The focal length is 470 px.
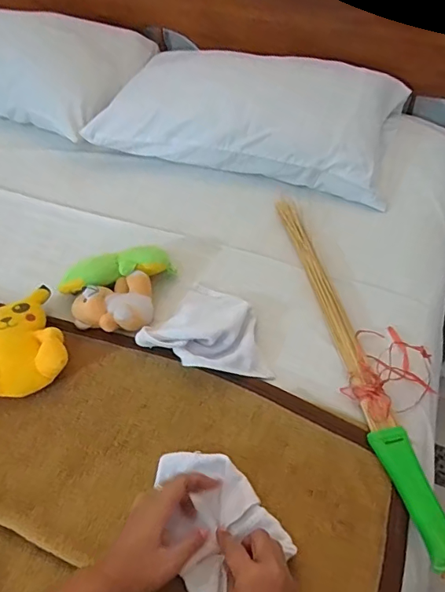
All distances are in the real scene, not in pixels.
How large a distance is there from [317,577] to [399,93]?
107.2cm

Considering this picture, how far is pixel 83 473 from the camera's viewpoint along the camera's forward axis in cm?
56.9

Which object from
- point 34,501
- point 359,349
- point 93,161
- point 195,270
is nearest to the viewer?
point 34,501

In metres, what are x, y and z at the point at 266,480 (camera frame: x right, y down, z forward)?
(0.052, 0.219, 0.562)

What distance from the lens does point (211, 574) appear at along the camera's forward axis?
490 millimetres

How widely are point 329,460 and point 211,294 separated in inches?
12.78

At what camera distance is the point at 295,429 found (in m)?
0.601

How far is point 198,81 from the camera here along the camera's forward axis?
95.8cm

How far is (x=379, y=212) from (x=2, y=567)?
2.724ft

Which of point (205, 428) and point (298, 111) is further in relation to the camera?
point (298, 111)

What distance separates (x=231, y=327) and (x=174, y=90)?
0.568 m

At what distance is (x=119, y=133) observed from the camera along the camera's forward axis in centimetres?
101.0

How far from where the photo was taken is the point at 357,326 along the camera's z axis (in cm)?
72.6

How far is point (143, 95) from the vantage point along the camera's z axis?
1.004 m

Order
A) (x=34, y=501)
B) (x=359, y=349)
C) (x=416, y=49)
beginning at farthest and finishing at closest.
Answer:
(x=416, y=49), (x=359, y=349), (x=34, y=501)

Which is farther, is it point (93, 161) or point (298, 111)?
point (93, 161)

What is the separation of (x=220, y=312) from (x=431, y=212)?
1.626 feet

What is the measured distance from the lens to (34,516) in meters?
0.531

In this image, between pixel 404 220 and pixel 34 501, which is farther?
pixel 404 220

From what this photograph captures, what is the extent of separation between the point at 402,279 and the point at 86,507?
0.602 metres

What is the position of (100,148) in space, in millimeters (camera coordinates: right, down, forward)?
(-270, -328, 1044)

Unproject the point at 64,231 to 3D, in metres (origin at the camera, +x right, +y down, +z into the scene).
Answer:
(-0.308, -0.127, 0.923)

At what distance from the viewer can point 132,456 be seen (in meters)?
0.581
